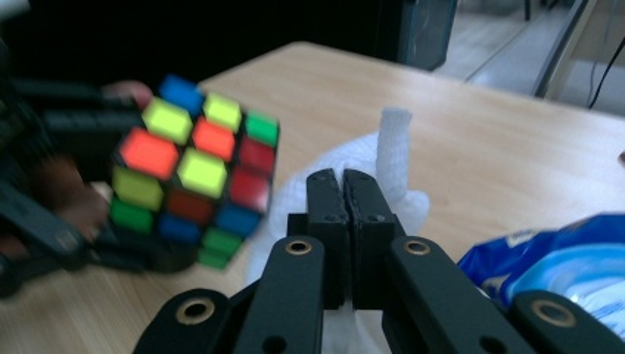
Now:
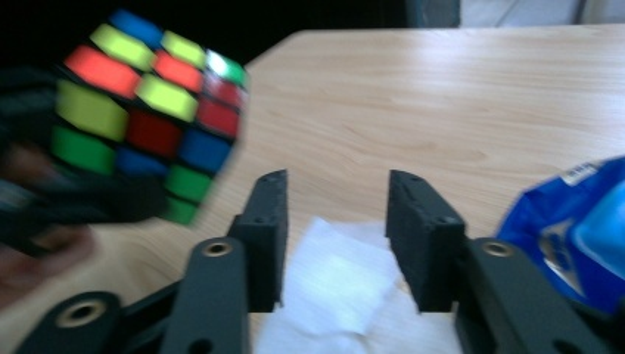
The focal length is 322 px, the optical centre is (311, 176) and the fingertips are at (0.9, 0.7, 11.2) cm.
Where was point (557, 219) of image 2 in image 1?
[497, 273]
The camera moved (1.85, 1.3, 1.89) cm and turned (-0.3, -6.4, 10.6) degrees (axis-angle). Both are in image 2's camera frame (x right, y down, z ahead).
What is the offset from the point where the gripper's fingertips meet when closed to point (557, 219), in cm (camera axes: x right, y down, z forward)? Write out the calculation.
In image 1: (497, 273)
Lens distortion: small
Without the rotation = (497, 273) rotated by (0.3, 6.4, -10.6) degrees = (564, 237)
Disparity in y = 237 - 219 = 18 px
Pixels from centre = 237 - 176 = 61 px
Depth = (focal length * move down - pixels from centre * move ahead) / disparity = (322 * 1.3 - 61 * 1.89) / 18 = (418.6 - 115.29) / 18 = 303.31 / 18 = 16.9 cm
Right of the camera ≈ 13.1 cm
Down from the camera ≈ 2.2 cm
From the fingertips = (right, down, depth) - fingertips = (13.1, 2.2, 16.9) - (0.9, 0.7, 11.2) = (12.2, 1.5, 5.7) cm
Would closing now pinch that exact spot? no
